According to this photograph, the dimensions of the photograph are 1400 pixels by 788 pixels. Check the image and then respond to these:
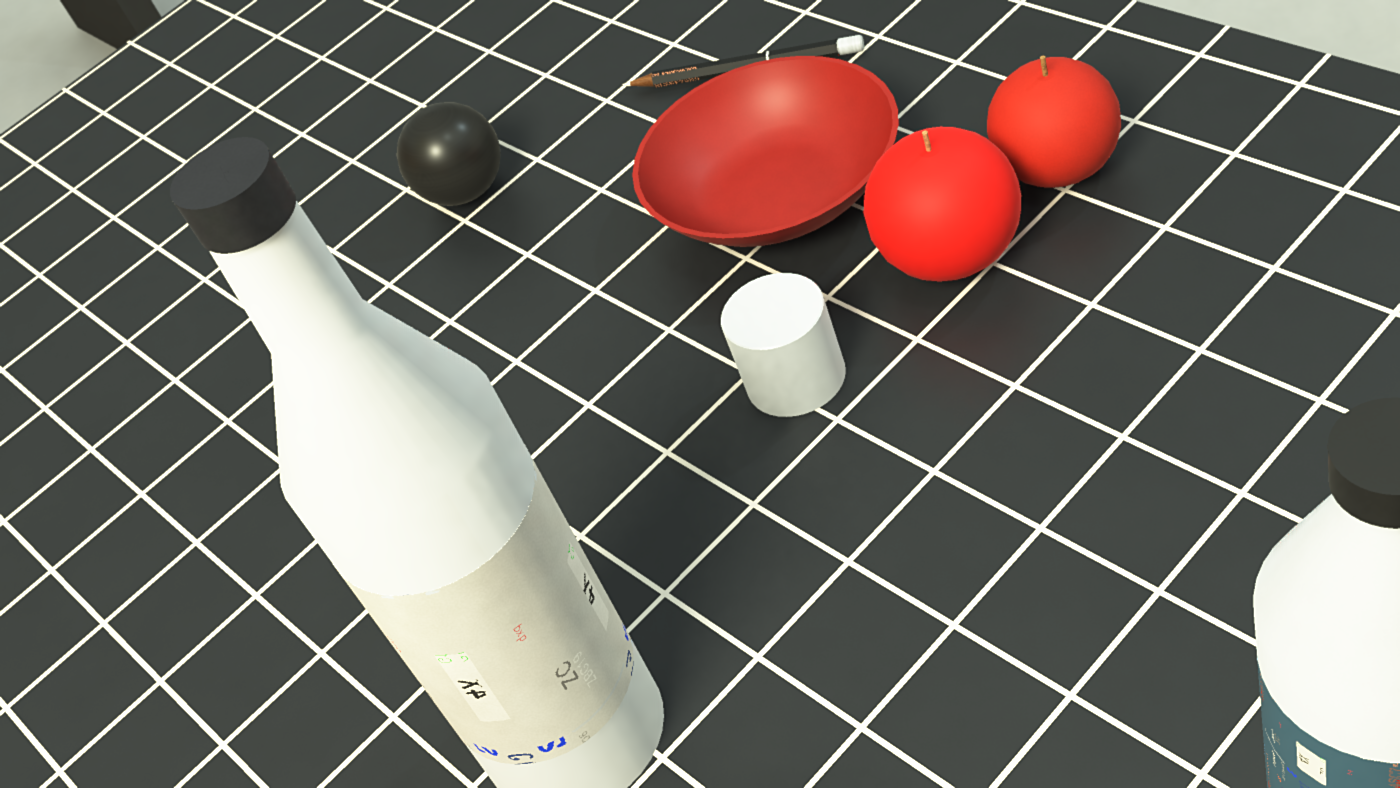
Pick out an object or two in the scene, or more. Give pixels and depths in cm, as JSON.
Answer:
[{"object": "bottle", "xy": [427, 500], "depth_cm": 52.1}, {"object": "cylinder", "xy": [784, 344], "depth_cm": 72.6}]

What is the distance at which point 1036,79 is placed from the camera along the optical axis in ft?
2.556

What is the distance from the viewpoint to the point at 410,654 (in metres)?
0.582

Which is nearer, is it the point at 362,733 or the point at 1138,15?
the point at 362,733

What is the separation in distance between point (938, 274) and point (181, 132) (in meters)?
0.552

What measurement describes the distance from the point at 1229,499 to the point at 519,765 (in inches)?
11.67

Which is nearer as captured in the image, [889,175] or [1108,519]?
[1108,519]

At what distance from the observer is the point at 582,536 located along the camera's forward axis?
74.7cm

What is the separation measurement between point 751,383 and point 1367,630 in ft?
1.217

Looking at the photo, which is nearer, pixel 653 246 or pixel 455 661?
pixel 455 661

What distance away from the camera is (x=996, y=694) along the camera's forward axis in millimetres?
635

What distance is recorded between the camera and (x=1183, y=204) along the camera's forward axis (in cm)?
78.0

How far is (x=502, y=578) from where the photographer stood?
556 millimetres

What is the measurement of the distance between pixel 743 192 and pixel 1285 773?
467 mm

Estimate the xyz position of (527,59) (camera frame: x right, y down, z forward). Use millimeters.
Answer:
(-105, -204, 1018)

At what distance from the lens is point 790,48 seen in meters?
0.935

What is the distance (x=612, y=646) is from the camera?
2.039 ft

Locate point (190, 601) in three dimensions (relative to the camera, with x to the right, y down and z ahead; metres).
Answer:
(-0.240, 0.098, 0.789)
